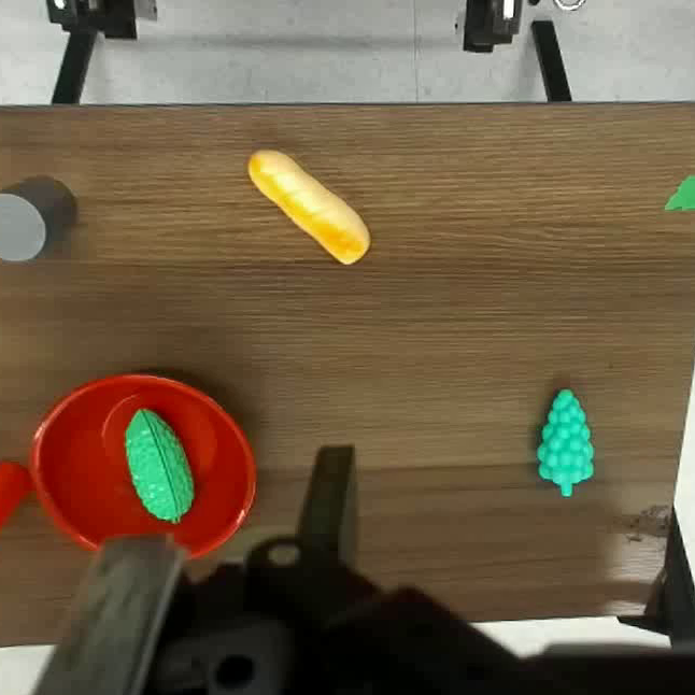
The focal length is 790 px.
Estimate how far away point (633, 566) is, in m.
0.71
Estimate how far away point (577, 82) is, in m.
1.23
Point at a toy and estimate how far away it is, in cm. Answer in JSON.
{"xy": [564, 450], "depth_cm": 61.7}
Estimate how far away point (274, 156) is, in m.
0.53
